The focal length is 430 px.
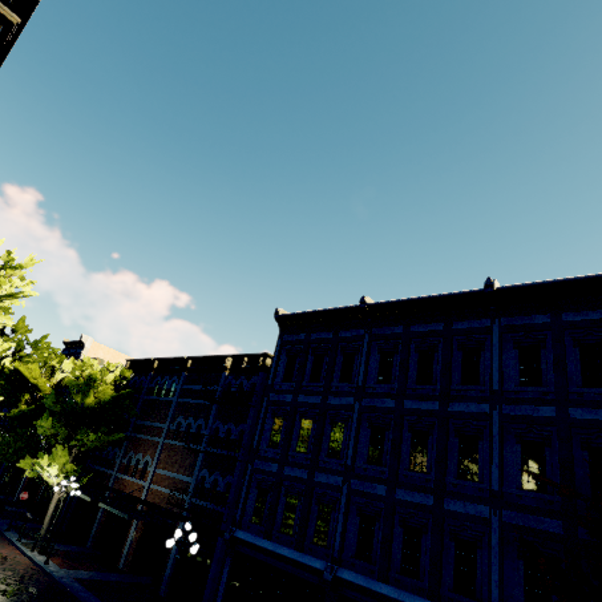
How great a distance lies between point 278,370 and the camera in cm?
2093

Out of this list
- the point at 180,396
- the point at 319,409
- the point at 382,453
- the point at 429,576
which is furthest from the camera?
the point at 180,396

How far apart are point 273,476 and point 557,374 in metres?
11.2

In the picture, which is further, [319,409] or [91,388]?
[91,388]

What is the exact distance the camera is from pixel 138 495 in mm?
24545

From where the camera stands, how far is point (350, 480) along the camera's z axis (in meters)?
16.0

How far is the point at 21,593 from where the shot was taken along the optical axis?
15.6 metres

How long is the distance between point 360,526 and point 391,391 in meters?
4.81

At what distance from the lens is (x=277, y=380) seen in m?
20.7

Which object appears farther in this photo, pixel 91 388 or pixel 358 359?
pixel 91 388

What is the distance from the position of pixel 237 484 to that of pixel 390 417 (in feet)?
28.7

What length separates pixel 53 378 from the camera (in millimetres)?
30811

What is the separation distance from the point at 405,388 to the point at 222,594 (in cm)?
1087

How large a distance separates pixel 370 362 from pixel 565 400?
6786mm

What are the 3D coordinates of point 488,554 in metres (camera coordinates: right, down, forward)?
(5.09, 6.99, 12.62)

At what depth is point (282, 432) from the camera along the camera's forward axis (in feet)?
62.5

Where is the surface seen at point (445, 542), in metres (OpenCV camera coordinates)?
(4.25, 7.21, 13.53)

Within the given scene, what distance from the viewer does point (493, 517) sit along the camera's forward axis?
42.5 feet

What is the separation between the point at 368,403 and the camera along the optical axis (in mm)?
17013

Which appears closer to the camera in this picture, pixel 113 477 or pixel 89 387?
pixel 89 387

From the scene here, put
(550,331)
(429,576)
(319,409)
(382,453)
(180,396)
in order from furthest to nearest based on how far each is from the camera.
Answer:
(180,396) > (319,409) > (382,453) > (550,331) > (429,576)

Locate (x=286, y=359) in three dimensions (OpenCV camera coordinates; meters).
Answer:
(-0.81, 2.82, 20.90)

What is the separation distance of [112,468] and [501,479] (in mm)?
23832
